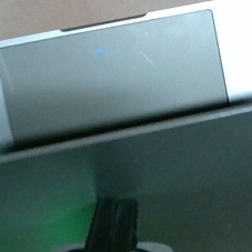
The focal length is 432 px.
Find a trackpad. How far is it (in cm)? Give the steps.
Position in the image: (108, 76)
Edges: (4, 98), (219, 56)
Apparent span = √((219 - 4)² + (98 - 56)²) = 219 px
True span ≈ 13.5 cm
Distance = focal length · true span / apparent span = 432 · 13.5 / 219 = 26.6 cm
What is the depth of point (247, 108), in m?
0.149
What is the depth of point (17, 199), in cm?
15.4
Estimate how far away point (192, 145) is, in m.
0.153
